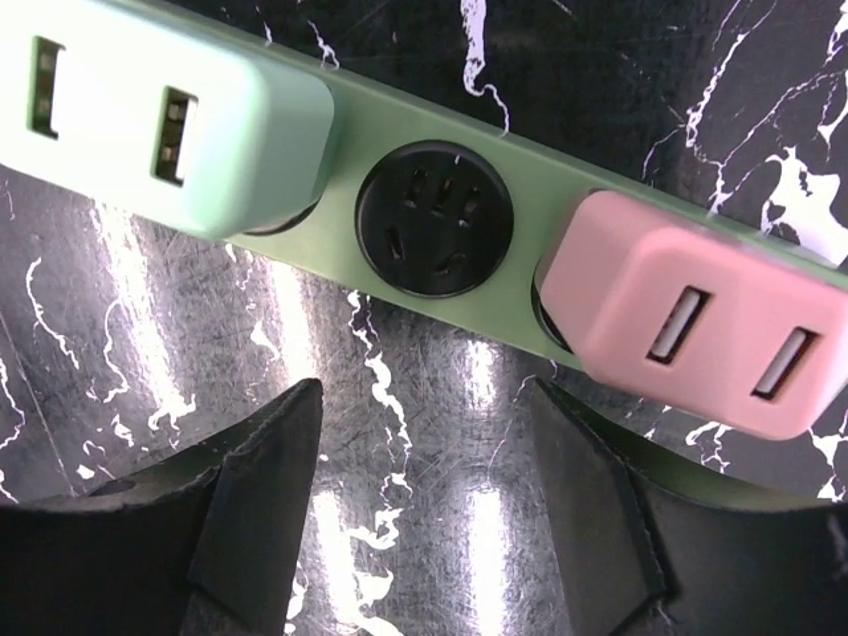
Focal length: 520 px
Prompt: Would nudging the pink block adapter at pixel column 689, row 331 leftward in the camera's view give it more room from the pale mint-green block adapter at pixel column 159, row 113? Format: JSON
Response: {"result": "no"}

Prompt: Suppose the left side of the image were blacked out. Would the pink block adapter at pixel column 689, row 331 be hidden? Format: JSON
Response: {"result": "no"}

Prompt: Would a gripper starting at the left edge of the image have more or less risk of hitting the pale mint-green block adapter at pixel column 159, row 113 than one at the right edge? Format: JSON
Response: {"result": "more"}

